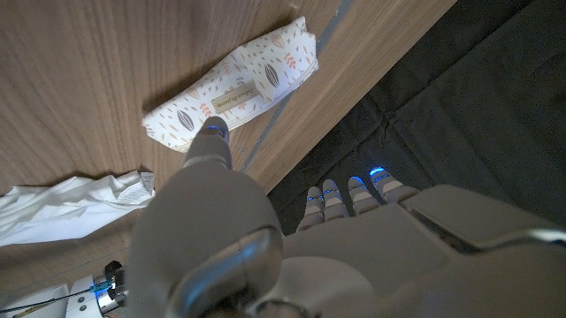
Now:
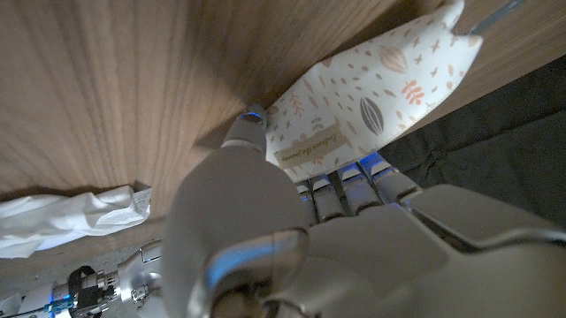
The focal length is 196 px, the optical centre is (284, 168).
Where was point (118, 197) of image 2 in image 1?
[130, 177]
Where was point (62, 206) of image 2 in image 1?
[95, 184]
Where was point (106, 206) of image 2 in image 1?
[123, 186]
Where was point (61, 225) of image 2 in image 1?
[96, 196]
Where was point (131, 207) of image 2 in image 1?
[141, 182]
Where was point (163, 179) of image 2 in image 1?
[161, 163]
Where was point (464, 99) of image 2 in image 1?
[385, 62]
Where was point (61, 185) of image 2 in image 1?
[92, 169]
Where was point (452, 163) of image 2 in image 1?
[401, 119]
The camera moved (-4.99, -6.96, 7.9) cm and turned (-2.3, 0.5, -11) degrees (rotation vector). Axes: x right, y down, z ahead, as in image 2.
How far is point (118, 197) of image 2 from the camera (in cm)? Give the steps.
In image 1: (130, 177)
Lens distortion: small
Without the rotation = (130, 177) rotated by (2.3, -0.5, 11) degrees = (129, 139)
Shift in y = 139 - 197 = -58 px
Pixels from centre = 139 - 168 = -29 px
Depth = (focal length × move down - pixels from centre × move ahead) / shift = (196 × (-6.96) - (-29) × 7.9) / (-58) = (-1364.16 - (-229.1)) / (-58) = -1135.06 / (-58) = 19.6 cm
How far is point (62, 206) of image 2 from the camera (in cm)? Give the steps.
In image 1: (95, 184)
Lens distortion: small
Without the rotation = (95, 184) rotated by (2.3, -0.5, 11) degrees = (93, 139)
Shift in y = 139 - 206 = -67 px
Pixels from centre = 139 - 168 = -29 px
Depth = (focal length × move down - pixels from centre × move ahead) / shift = (196 × (-6.96) - (-29) × 7.9) / (-67) = (-1364.16 - (-229.1)) / (-67) = -1135.06 / (-67) = 16.9 cm
